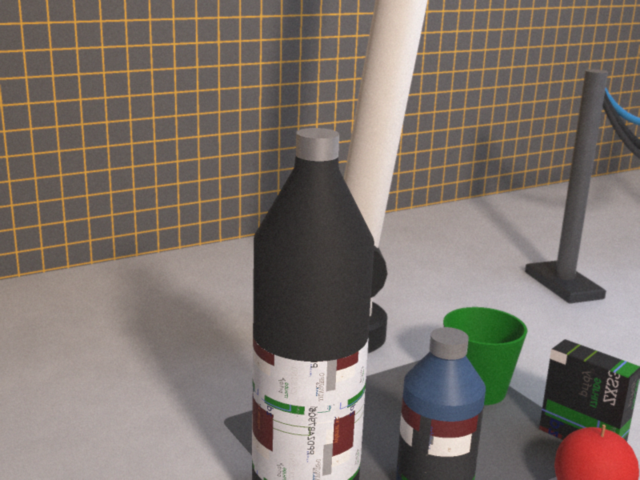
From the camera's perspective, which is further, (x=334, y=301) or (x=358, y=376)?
(x=358, y=376)

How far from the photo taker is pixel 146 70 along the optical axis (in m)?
1.084

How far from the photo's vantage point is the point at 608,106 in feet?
3.405

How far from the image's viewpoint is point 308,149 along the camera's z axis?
57.0 centimetres

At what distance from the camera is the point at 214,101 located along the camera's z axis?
1149 millimetres

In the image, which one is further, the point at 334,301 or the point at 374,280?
the point at 374,280

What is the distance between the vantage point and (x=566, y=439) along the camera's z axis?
0.698 meters

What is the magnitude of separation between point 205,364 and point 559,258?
0.500 meters

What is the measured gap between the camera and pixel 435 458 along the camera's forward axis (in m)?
0.668

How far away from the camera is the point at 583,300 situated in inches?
42.28

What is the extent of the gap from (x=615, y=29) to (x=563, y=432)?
0.973 m

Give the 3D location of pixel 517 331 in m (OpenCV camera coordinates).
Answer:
(0.201, 0.093, 0.850)

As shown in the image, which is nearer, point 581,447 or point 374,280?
point 581,447

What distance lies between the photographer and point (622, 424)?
74.4cm

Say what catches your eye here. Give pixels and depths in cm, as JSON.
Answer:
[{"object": "box", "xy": [588, 391], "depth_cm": 75.3}]

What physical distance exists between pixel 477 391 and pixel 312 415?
0.140m

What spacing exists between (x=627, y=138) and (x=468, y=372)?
1.778 feet

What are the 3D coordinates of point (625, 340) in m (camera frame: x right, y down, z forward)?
(0.359, 0.118, 0.981)
